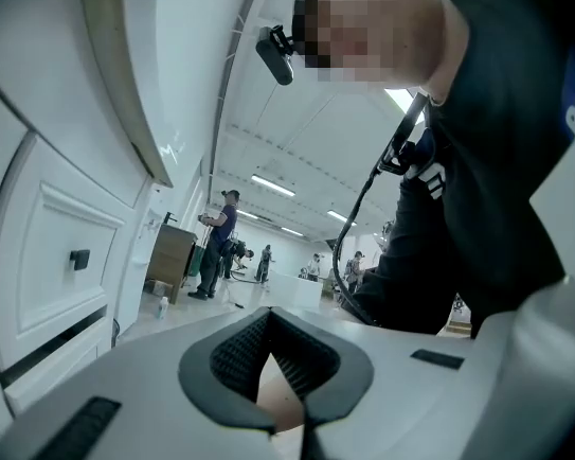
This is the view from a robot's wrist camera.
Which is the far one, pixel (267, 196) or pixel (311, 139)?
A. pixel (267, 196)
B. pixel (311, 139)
A
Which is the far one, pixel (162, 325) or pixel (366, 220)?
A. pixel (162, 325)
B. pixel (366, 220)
B
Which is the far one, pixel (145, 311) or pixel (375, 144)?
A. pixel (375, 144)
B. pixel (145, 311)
A
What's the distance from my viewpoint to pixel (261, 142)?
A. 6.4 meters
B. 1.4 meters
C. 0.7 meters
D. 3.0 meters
D
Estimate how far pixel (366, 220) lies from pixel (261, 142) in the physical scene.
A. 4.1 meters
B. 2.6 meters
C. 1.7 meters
A
